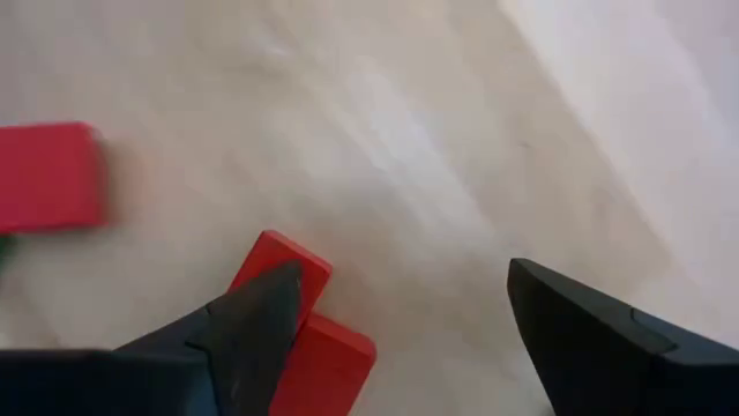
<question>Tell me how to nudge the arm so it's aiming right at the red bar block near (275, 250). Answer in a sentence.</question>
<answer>For a straight-on approach to the red bar block near (275, 250), shift the end effector 40 mm to the left and 5 mm up.</answer>
